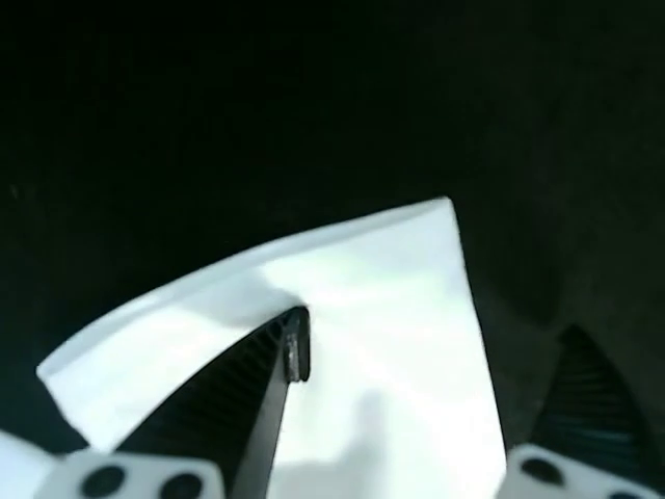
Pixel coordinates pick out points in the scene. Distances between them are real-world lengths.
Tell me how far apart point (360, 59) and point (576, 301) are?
0.281ft

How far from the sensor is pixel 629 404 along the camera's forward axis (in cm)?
9.0

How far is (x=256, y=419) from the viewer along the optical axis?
0.091 m

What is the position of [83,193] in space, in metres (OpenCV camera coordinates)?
(-0.066, -0.014, 0.119)

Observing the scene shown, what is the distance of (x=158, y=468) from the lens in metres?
0.076

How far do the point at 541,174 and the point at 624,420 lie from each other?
0.057m

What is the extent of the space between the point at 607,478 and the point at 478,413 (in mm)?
66

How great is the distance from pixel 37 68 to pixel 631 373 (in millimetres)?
175

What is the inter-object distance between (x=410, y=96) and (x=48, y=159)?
0.294ft

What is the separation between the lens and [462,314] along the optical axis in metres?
0.130

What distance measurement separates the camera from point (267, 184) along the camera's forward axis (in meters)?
0.117

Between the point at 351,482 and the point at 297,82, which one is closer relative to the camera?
the point at 297,82

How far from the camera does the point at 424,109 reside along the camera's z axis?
10.9 cm

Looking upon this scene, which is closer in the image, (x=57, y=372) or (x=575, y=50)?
(x=575, y=50)

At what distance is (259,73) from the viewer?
0.106 metres

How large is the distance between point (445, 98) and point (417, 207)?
0.027 meters

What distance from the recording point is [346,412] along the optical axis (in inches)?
5.46

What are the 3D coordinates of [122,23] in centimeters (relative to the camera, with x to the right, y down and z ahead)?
(-4.8, -4.9, 10.3)

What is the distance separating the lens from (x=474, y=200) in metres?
0.117

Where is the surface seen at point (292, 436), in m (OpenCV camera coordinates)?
(-0.016, 0.057, 0.143)
